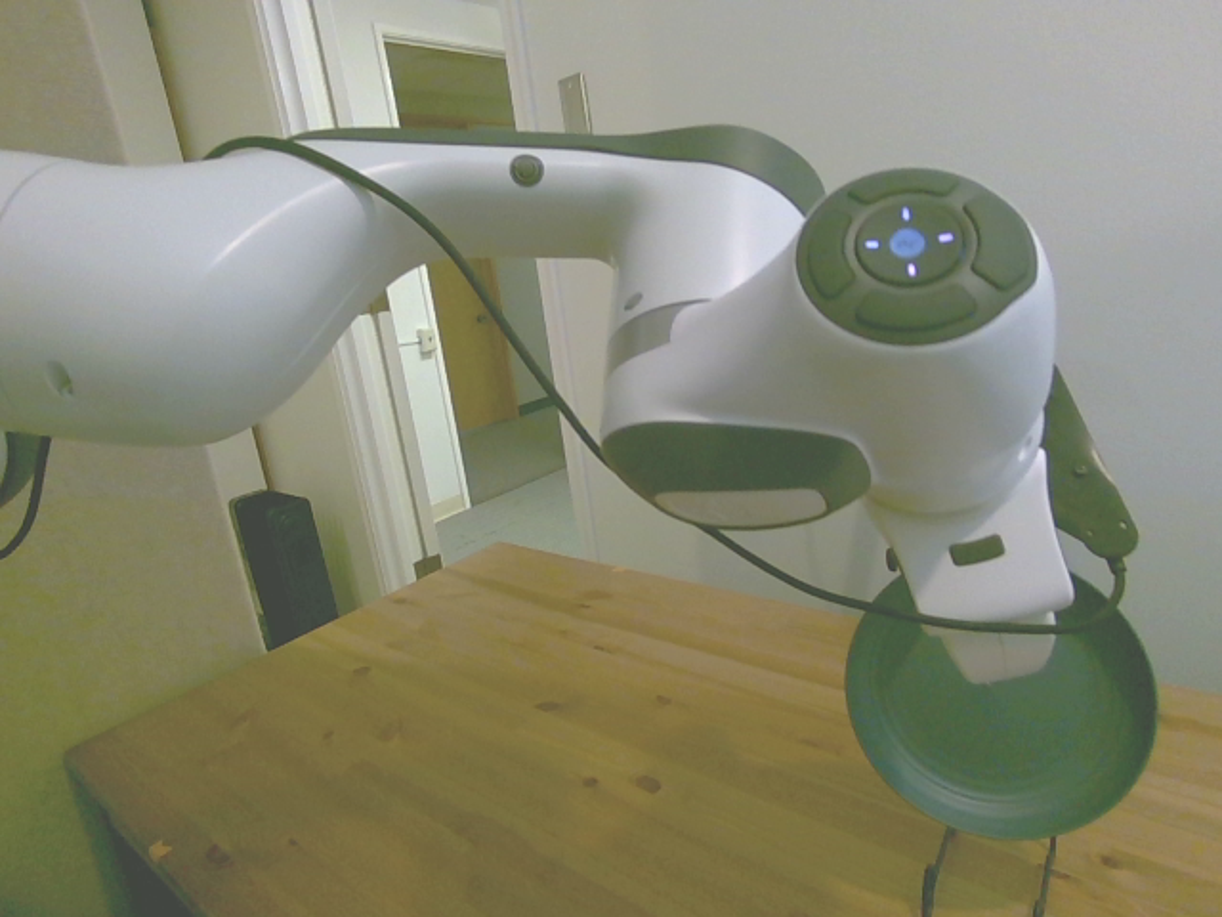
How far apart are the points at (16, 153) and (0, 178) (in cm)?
2.4
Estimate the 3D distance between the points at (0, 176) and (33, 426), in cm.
9.1
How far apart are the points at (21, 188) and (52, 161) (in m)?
0.021
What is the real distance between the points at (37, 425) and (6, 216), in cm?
7.7
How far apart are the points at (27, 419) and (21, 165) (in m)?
0.092
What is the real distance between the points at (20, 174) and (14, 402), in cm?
8.1
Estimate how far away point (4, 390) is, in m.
0.265
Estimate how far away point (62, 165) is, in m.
0.277
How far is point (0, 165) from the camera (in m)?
0.265
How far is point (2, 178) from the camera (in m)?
0.260
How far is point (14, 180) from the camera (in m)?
0.260
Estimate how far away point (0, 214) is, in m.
0.252
